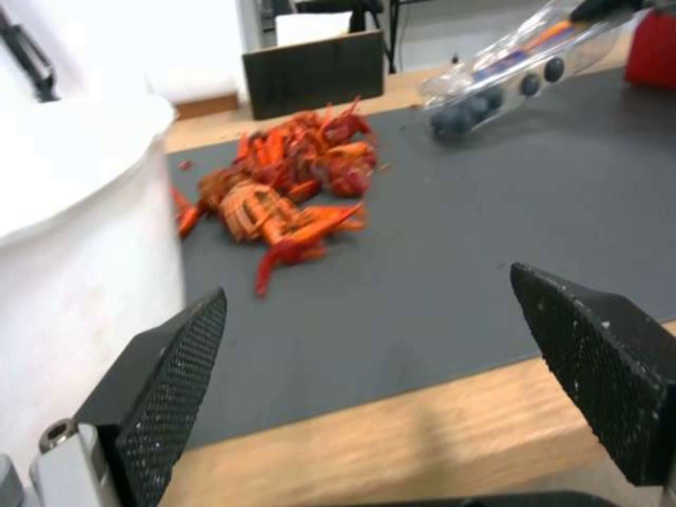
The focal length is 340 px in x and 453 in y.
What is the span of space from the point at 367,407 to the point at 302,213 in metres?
0.142

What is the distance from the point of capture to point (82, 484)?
0.061 metres

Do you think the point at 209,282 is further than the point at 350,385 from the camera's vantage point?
Yes

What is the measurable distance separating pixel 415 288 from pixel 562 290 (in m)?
0.117

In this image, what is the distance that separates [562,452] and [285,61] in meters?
0.522

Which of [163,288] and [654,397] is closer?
[654,397]

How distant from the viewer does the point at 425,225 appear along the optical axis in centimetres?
25.8

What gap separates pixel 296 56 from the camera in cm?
53.7

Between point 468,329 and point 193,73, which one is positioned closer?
point 468,329

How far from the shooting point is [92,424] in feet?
0.225

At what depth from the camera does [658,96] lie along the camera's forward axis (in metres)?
0.405

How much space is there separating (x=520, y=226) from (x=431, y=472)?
0.539 feet

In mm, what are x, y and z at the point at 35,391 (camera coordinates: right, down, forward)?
(-104, 36, 118)

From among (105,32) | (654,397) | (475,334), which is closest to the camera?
(654,397)

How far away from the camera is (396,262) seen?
0.751 ft

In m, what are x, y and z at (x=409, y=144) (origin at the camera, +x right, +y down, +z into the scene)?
(0.083, -0.095, 0.388)

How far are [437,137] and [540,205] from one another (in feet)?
0.515

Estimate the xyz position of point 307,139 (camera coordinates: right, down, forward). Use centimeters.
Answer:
(-3.1, -9.4, 37.1)

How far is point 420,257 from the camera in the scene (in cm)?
23.0

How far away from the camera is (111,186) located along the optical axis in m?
0.123

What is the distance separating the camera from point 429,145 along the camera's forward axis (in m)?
0.376

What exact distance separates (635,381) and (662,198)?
25.4 cm

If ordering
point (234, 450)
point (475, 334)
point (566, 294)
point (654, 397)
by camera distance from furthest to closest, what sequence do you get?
point (475, 334) → point (234, 450) → point (566, 294) → point (654, 397)
